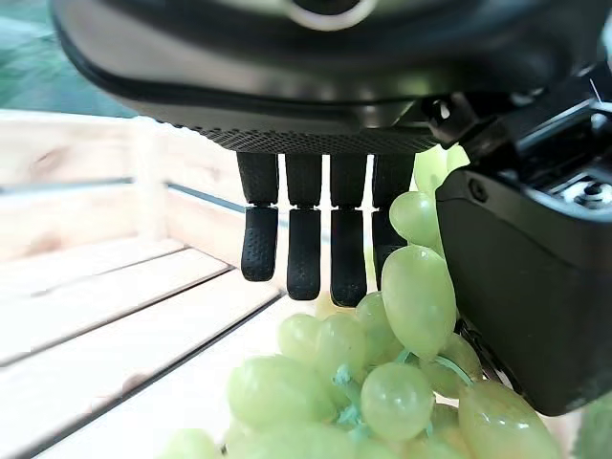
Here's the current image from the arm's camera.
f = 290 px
**What depth would a depth sensor at the camera report for the spot at column 456, row 215? In centimetres, please. Round it. Write numbers in words.**
Seven centimetres

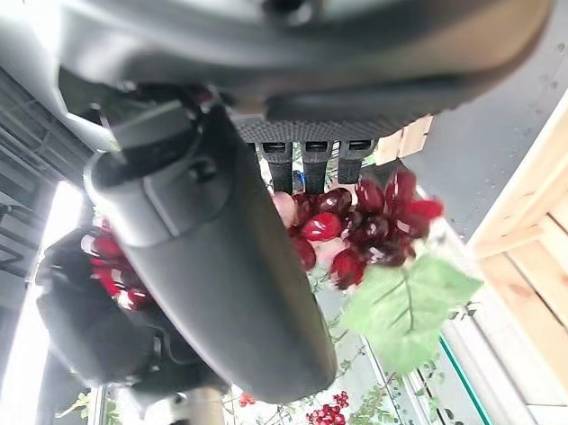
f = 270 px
**What depth would a depth sensor at the camera report for the spot at column 517, row 200? In centimetres, please. Round it. Write numbers in words.**
Forty-one centimetres

